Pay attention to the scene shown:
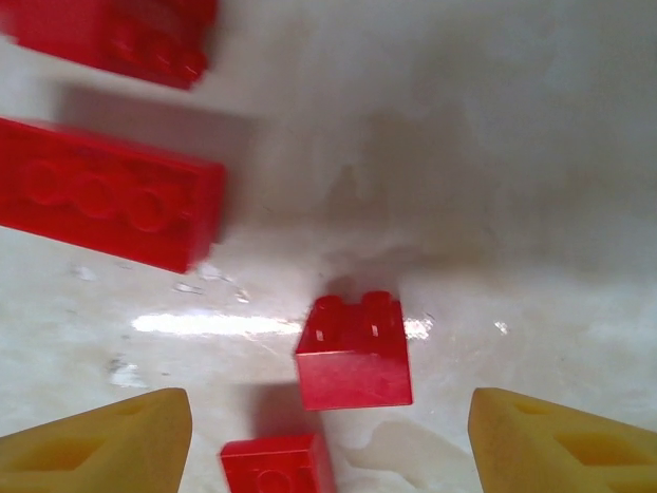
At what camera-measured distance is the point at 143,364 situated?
158 mm

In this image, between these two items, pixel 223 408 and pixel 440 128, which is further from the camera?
pixel 223 408

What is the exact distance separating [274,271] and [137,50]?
7.6 centimetres

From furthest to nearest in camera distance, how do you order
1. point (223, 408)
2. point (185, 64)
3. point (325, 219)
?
1. point (223, 408)
2. point (325, 219)
3. point (185, 64)

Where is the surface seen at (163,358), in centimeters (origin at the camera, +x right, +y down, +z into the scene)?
(-6.3, 4.2, 15.6)

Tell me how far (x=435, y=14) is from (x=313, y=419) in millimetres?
141

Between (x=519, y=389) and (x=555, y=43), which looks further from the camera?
(x=519, y=389)

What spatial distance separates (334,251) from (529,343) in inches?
2.87

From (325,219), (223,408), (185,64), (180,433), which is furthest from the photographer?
(223,408)

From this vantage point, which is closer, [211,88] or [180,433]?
[180,433]

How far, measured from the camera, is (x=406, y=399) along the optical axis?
11.3 centimetres

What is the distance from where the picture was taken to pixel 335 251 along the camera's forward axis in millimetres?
138

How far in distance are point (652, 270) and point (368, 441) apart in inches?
4.41

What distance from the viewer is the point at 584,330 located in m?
0.136

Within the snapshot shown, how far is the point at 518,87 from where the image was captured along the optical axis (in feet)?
0.395

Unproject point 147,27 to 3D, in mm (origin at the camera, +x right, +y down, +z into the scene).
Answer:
(-41, -50, 94)

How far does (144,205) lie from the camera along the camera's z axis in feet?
0.388

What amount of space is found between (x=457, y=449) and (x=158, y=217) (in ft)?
0.432

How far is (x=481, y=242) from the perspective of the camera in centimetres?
13.2

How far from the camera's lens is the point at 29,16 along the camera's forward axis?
3.29 inches

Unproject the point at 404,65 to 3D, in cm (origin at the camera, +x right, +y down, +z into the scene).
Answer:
(2.2, -5.3, 12.2)

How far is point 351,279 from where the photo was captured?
14.0 centimetres

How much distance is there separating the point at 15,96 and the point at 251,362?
121 mm
